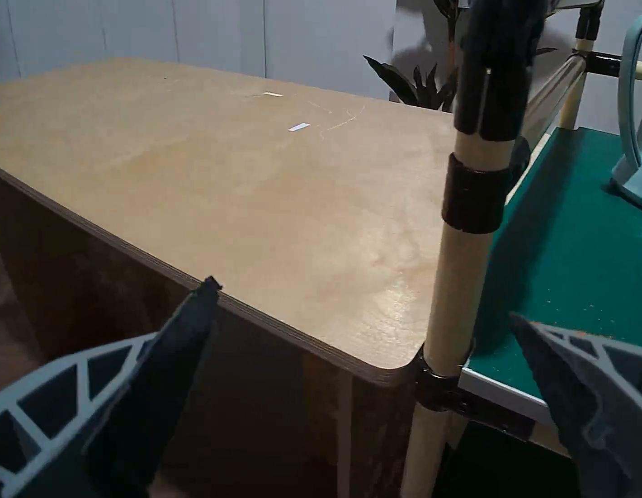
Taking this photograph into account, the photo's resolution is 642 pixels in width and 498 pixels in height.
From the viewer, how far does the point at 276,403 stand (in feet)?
3.894

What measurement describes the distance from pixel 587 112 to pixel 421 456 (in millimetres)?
1597

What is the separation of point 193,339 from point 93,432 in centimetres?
3.5

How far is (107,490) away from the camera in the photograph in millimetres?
74

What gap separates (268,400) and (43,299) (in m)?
0.711

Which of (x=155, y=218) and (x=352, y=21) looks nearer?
(x=155, y=218)

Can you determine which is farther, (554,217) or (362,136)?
(362,136)

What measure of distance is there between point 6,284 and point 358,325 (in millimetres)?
1806

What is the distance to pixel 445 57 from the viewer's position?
4.890ft

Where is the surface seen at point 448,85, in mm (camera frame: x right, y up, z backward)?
(405, 525, -1336)

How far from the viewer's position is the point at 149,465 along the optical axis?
8.6cm

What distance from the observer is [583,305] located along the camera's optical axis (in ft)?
0.972

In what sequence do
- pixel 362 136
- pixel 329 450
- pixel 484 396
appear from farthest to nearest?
pixel 329 450 → pixel 362 136 → pixel 484 396

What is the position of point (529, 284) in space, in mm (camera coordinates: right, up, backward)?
(157, -29, -318)

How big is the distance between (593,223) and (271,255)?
313mm

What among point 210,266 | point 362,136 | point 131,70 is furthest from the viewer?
point 131,70

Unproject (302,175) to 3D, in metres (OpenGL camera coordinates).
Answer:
(-0.025, 0.090, -0.547)

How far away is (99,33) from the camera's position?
1894 millimetres

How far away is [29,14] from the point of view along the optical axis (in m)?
1.613

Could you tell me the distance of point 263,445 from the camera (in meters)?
1.084

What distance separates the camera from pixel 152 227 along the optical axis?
0.447 metres

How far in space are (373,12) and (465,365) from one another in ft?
6.085

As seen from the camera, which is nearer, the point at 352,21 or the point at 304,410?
the point at 304,410
